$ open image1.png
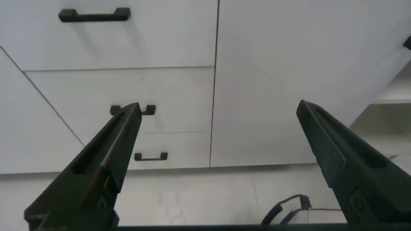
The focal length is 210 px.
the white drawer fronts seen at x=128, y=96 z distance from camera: 46.7 centimetres
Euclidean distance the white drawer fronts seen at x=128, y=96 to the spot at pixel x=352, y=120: 60.5 centimetres
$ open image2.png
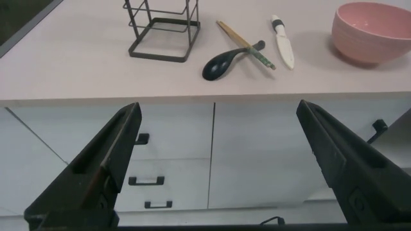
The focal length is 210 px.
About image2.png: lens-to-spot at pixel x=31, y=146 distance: 45.8 centimetres
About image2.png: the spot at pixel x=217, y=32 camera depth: 48.3 centimetres
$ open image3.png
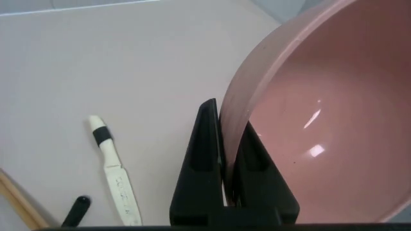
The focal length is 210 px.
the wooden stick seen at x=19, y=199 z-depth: 25.3 centimetres
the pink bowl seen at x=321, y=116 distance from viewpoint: 15.3 centimetres
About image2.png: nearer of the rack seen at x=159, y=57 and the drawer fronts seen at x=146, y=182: the rack
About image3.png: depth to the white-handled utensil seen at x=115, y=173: 30.3 centimetres
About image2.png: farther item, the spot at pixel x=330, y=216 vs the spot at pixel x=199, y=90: the spot at pixel x=330, y=216
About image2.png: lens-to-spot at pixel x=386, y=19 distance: 42.2 centimetres
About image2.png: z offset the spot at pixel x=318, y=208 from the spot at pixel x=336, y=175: 90.6 centimetres
